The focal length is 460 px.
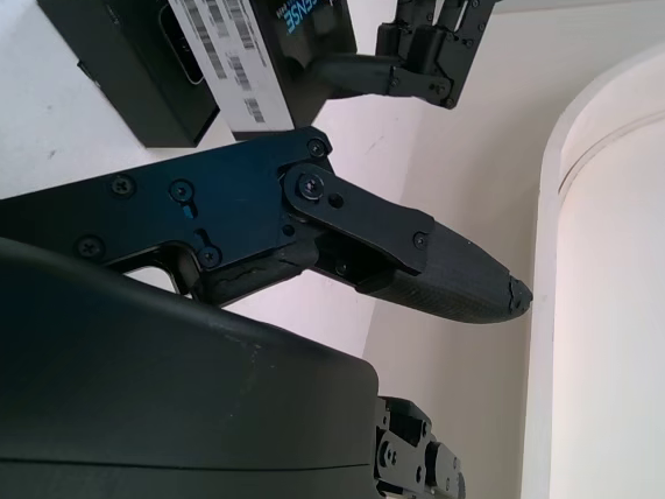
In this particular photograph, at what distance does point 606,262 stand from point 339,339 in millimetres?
635

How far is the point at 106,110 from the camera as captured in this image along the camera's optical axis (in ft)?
0.795

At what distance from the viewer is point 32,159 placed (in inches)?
8.25

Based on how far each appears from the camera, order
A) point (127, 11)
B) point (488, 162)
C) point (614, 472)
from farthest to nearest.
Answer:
point (488, 162), point (614, 472), point (127, 11)

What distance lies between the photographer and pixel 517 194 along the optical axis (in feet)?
3.631

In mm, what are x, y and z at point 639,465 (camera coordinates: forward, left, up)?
(724, -499, -351)

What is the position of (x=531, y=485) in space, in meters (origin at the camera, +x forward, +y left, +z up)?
(0.610, -0.271, -0.321)

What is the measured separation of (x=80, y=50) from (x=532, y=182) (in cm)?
108.1

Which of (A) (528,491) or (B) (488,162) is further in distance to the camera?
(B) (488,162)

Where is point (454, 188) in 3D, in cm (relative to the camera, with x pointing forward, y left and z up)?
(117.4, -31.5, 15.7)

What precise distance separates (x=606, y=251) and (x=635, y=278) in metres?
0.078

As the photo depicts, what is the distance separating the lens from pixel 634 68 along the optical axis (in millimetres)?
927

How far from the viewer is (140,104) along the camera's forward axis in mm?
238

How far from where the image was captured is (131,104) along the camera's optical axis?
9.44 inches

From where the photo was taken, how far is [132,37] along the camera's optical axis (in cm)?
20.6

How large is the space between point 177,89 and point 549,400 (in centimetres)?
66.4

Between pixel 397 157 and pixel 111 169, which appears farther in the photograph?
pixel 397 157

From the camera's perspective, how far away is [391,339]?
1.023 meters

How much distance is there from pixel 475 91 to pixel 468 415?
2.914 feet

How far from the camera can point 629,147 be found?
105.3 cm

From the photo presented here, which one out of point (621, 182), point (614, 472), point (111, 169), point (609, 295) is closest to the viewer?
point (111, 169)

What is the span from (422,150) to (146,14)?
1.118 m

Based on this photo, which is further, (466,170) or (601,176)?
(466,170)
